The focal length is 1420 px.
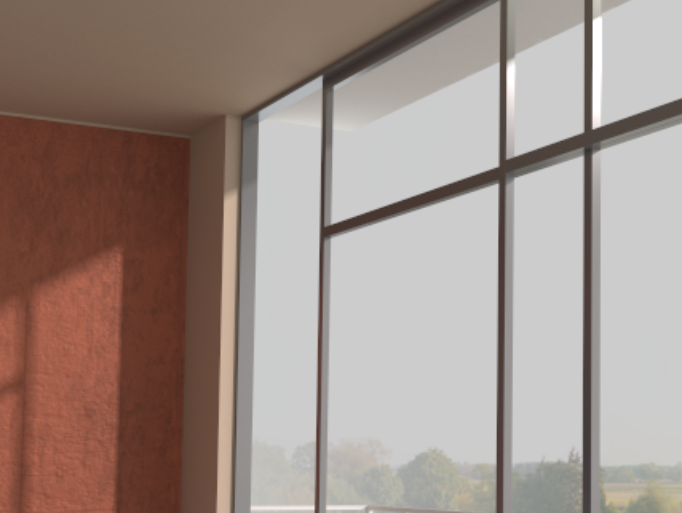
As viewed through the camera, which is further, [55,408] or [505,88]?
[55,408]

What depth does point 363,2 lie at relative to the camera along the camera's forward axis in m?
5.80

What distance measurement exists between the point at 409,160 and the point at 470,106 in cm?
142

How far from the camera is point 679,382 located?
23306 mm

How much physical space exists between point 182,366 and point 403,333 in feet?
55.0

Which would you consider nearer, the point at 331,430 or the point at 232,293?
the point at 232,293

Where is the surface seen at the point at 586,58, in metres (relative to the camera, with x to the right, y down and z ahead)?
(0.84, -0.67, 4.83)

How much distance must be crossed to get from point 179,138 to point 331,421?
16955 mm

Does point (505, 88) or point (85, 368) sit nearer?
point (505, 88)

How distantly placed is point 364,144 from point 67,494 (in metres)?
18.1

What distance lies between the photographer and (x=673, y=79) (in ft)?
79.0

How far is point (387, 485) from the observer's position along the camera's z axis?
958 inches

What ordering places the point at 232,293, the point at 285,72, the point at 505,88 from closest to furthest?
1. the point at 505,88
2. the point at 285,72
3. the point at 232,293

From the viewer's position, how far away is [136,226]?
26.3 feet

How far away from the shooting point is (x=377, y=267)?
81.8 ft

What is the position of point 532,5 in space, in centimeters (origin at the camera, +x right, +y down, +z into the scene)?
(78, -101, 576)

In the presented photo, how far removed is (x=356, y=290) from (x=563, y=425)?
4.34 meters

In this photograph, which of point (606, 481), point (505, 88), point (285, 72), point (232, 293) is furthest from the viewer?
point (606, 481)

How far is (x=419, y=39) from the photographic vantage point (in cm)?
600

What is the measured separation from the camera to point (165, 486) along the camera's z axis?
25.9 feet

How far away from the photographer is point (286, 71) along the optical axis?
6.83 meters

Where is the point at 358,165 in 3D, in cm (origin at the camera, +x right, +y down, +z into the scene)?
(32, -160, 2531)

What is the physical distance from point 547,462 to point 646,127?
19802mm
